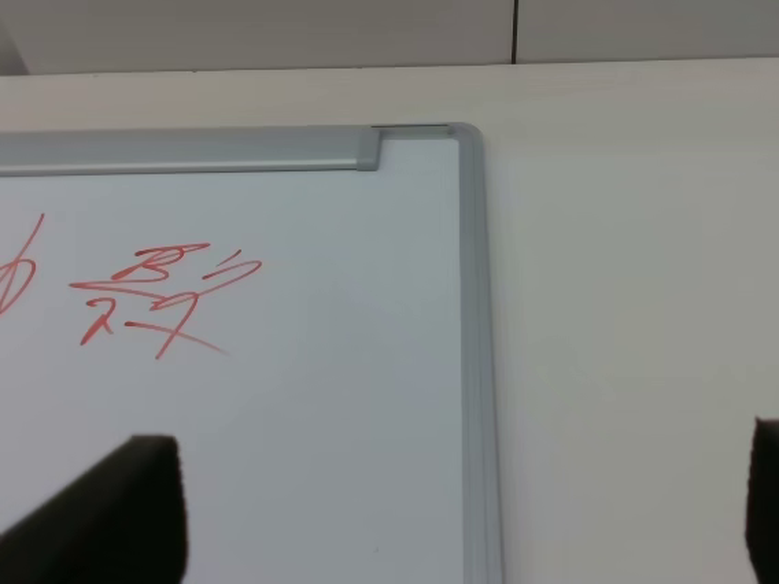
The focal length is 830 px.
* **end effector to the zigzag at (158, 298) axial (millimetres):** 362
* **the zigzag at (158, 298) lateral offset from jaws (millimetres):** left: 162
